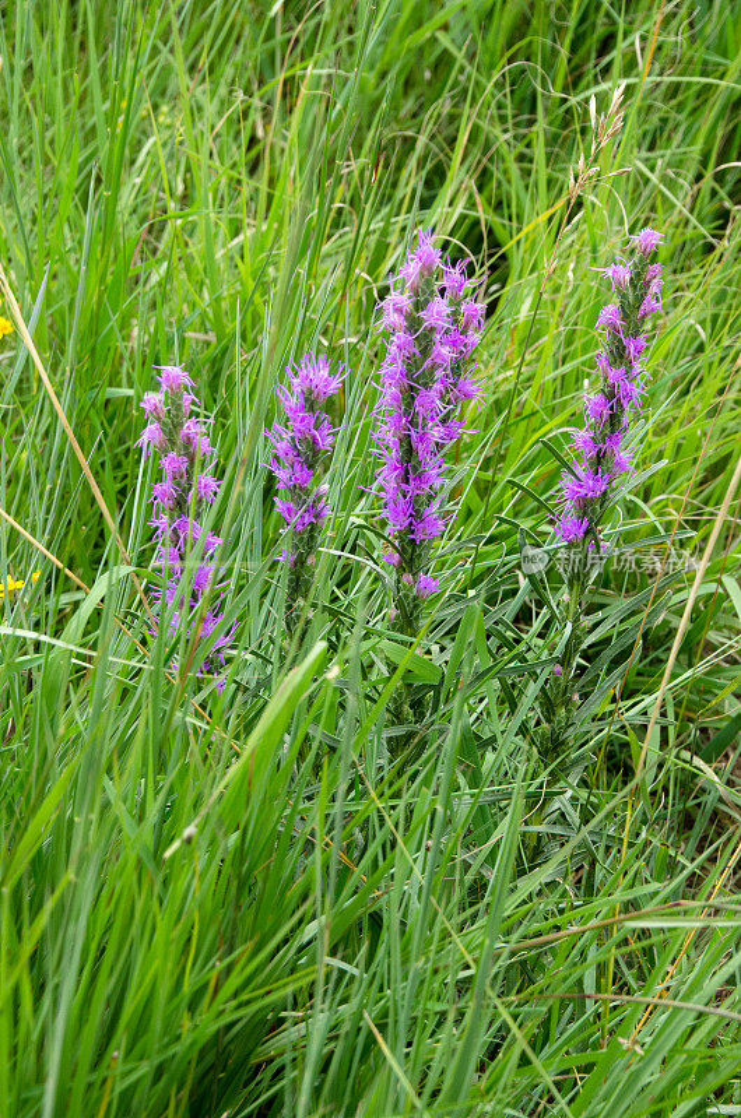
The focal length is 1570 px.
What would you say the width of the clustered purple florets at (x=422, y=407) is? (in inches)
About 1.8 inches, judging by the image.

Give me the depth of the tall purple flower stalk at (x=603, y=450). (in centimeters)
About 78.3 centimeters from the camera.

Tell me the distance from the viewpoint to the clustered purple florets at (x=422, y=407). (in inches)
Looks like 28.2 inches.

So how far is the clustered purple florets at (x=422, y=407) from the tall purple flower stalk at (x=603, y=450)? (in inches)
About 4.5 inches apart.

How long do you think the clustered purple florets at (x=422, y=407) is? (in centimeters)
Estimated 18.3 centimeters.

